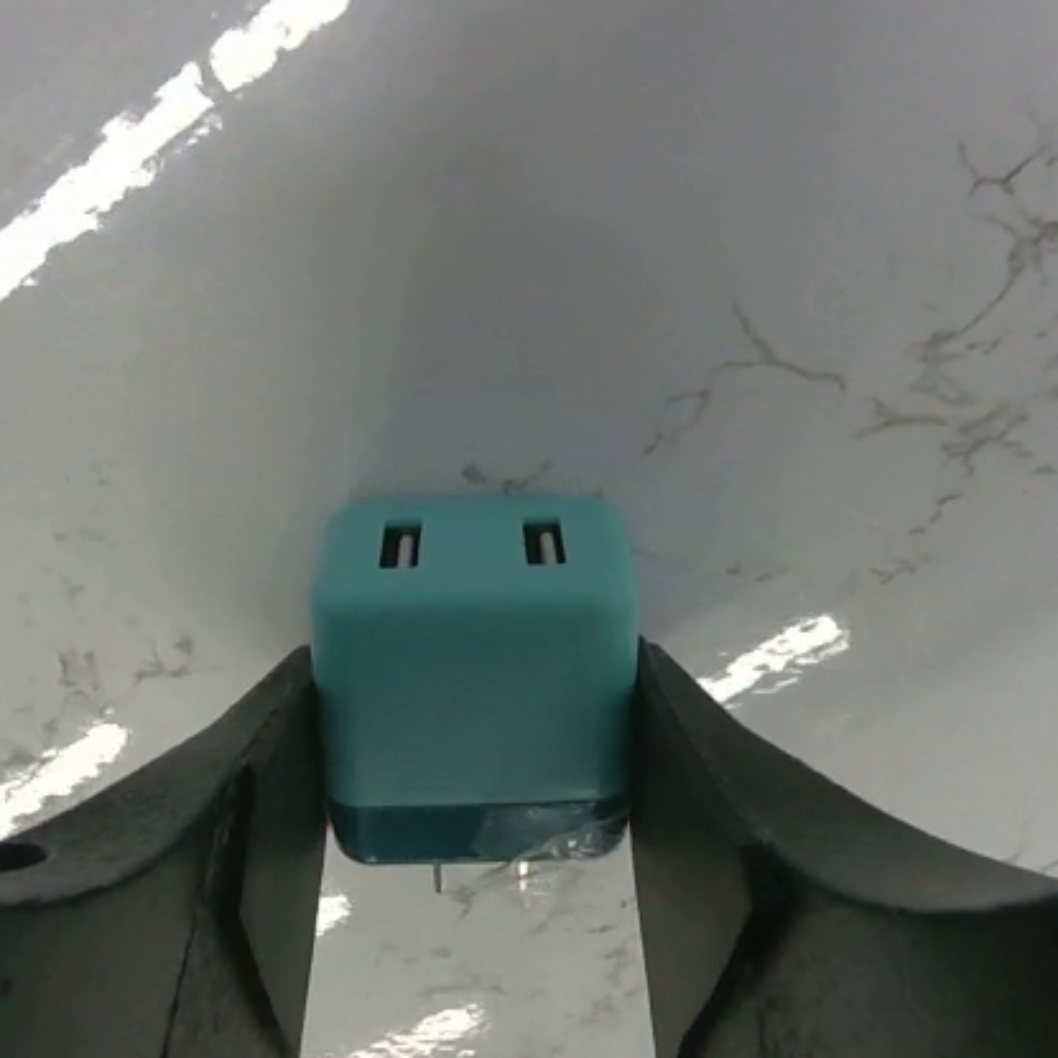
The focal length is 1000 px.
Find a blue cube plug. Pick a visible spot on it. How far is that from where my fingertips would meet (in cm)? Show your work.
Where the fingertips would meet: pixel (480, 669), depth: about 14.9 cm
Blue cube plug: pixel (472, 618), depth: about 11.9 cm
Ahead = object depth - fingertip depth = 11.9 - 14.9 = -3.0 cm
Right of the fingertips: about -0.1 cm
Down from the fingertips: about -1.0 cm
Straight-line distance = sqrt(ahead^2 + right^2 + down^2) = sqrt((-3.0)^2 + (-0.1)^2 + (-1.0)^2) = 3.2 cm
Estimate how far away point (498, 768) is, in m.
0.127
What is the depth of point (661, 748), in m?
0.112
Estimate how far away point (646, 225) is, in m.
0.122
